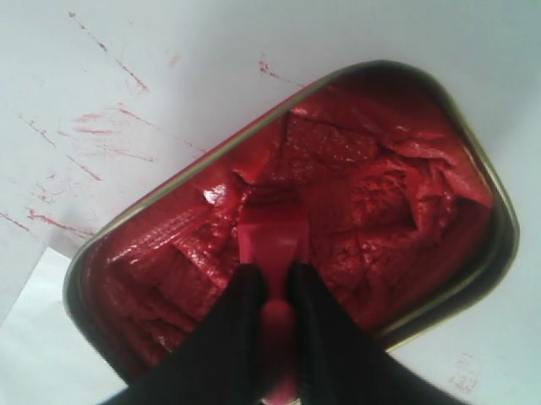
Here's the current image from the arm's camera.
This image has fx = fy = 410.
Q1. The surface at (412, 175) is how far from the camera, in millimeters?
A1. 129 mm

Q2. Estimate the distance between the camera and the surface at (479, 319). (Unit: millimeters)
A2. 167 mm

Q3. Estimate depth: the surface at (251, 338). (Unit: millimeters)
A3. 88 mm

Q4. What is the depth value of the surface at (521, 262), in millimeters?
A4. 161 mm

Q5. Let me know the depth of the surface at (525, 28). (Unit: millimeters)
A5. 143 mm

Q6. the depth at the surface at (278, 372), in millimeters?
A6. 96 mm

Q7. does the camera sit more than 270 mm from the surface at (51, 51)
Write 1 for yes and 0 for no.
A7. 0

